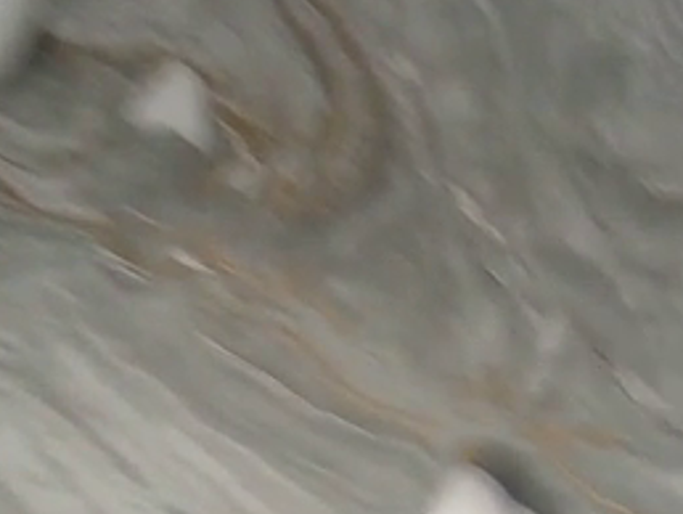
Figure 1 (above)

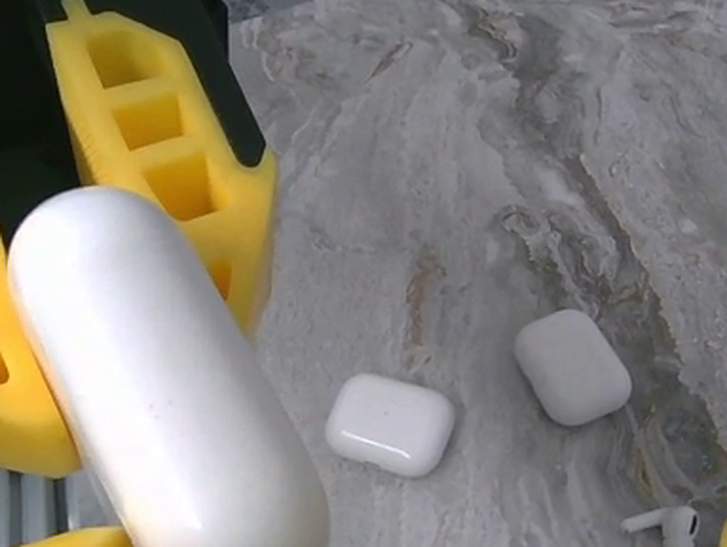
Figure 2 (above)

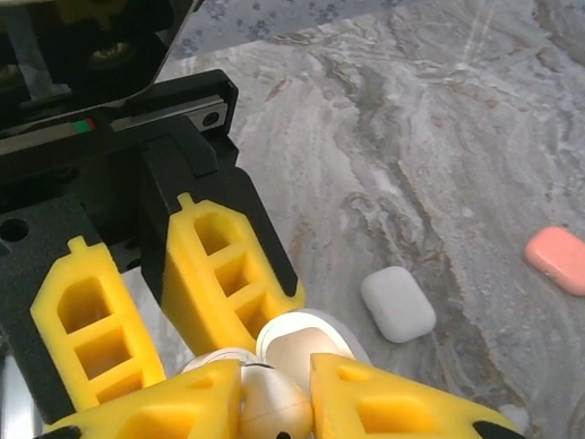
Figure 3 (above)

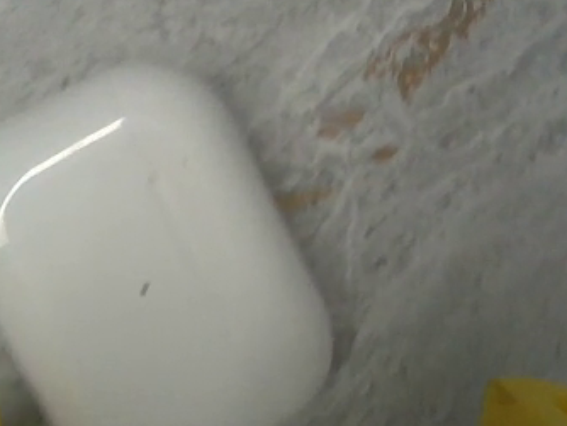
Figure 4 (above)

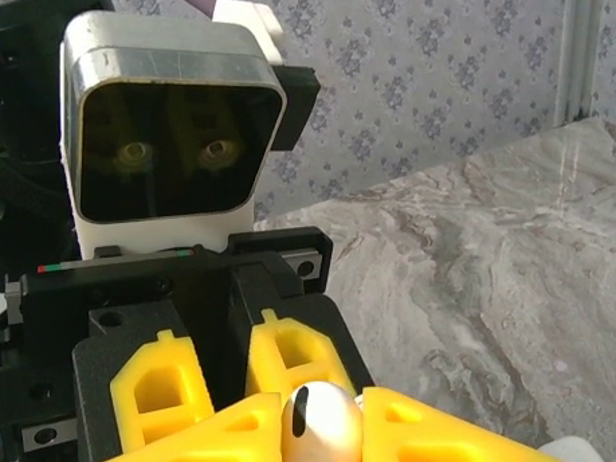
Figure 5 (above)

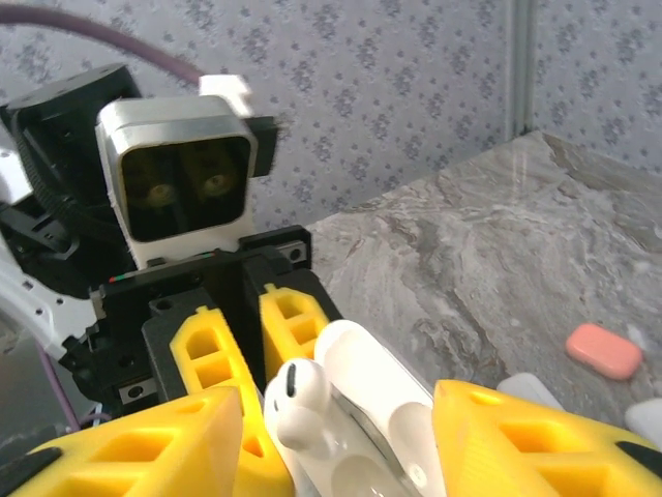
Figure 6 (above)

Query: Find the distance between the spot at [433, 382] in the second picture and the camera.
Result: Approximately 38.5 cm.
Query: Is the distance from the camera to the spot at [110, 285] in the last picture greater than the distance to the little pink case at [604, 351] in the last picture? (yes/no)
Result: No.
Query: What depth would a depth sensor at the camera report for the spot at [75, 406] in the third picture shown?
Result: I'd say 8.9 cm.
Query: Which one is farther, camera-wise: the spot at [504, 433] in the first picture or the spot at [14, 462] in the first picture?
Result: The spot at [14, 462] in the first picture is deeper.
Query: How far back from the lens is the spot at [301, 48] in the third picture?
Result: Its depth is about 59.0 cm.
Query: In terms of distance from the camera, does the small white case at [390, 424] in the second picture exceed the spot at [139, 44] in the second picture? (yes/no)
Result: Yes.
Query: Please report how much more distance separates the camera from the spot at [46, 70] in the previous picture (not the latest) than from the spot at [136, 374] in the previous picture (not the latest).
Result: Estimated 5.7 cm.
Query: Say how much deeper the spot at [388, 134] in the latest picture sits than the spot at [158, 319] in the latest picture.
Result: Approximately 62.7 cm.
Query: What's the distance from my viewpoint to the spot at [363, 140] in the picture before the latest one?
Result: Around 76.6 cm.
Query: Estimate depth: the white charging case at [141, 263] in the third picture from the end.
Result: Depth: 9.2 cm.
